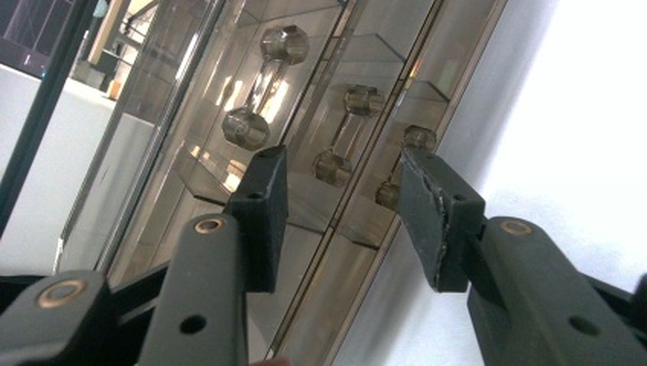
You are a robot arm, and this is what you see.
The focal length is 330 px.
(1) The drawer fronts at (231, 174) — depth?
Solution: About 8.7 centimetres
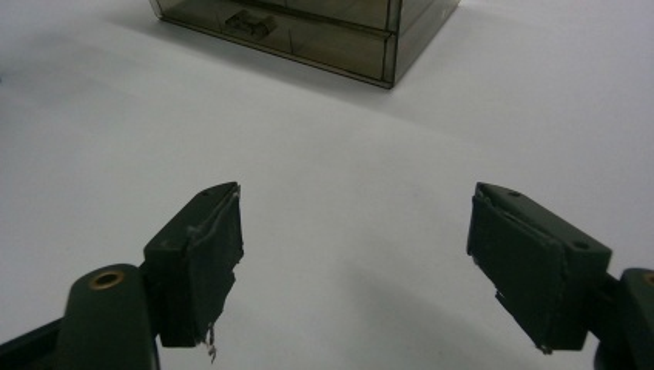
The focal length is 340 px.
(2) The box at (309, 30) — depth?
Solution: About 21.9 centimetres
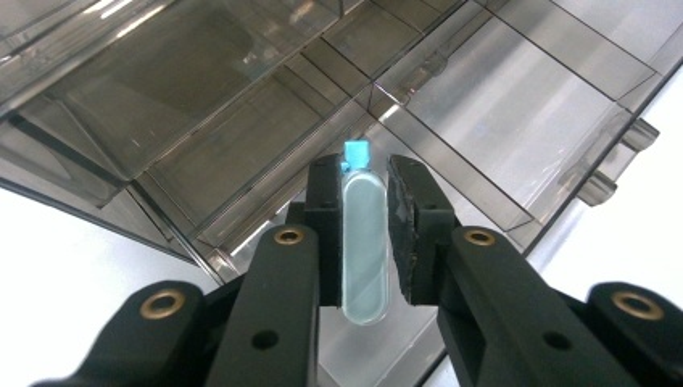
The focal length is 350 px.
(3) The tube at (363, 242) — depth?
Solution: About 9.3 centimetres
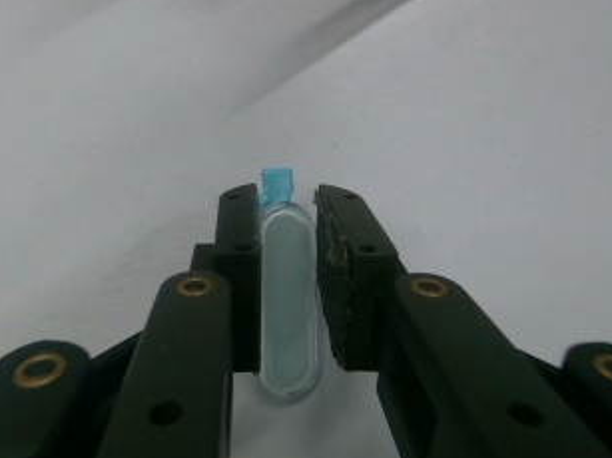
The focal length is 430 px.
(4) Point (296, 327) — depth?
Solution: About 9.4 centimetres
